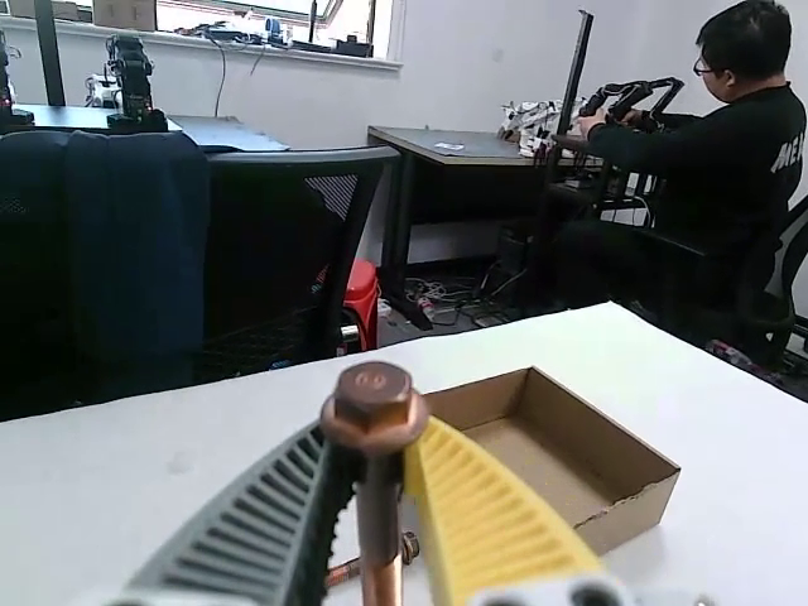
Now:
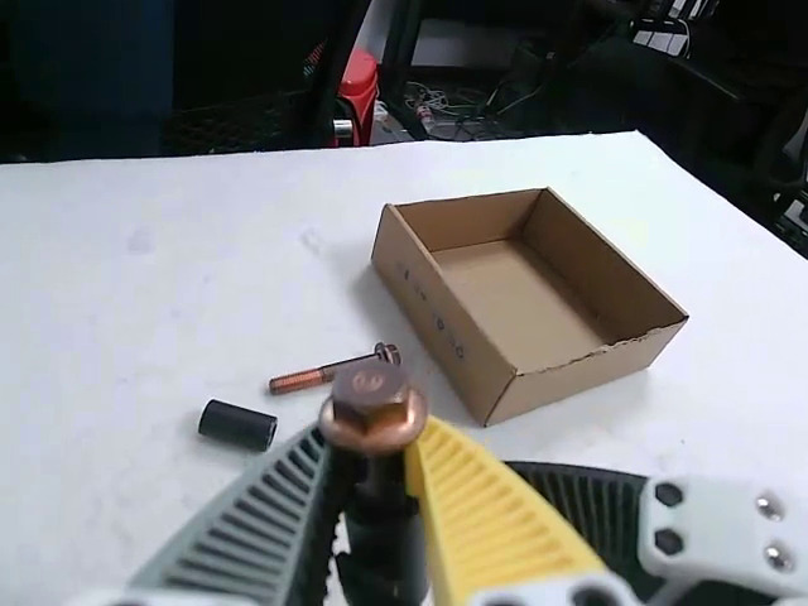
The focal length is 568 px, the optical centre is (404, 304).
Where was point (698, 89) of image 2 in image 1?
[668, 251]
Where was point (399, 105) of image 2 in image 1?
[401, 299]
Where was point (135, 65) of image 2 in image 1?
[173, 313]
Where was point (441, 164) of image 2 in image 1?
[438, 356]
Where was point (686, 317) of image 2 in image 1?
[678, 469]
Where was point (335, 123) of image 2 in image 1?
[342, 329]
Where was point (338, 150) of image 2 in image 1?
[347, 357]
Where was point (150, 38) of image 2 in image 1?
[186, 291]
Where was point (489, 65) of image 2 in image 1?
[477, 254]
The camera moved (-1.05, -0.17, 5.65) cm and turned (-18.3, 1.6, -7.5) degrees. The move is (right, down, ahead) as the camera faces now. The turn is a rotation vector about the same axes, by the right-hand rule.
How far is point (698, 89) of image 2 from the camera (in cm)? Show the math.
Match in image 1: (668, 251)
Lens distortion: small
With the camera's turn undone = (668, 251) rotated by (18.3, -1.6, 7.5) degrees = (685, 96)
Shift in x = 685 - 698 = -13 px
Pixels from centre = 685 - 404 = 281 px
Depth = (focal length · move right - pixels from centre · move ahead) / shift = (568 · (-1.05) - 281 · 5.65) / (-13) = (-596.4 - 1587.65) / (-13) = -2184.05 / (-13) = 168.0 cm
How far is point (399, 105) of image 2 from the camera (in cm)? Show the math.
Match in image 1: (401, 299)
Lens distortion: small
With the camera's turn undone = (401, 299) rotated by (18.3, -1.6, 7.5) degrees = (398, 110)
Shift in y = 110 - 105 = 5 px, too small to triangulate
Depth ≈ 260.4 cm
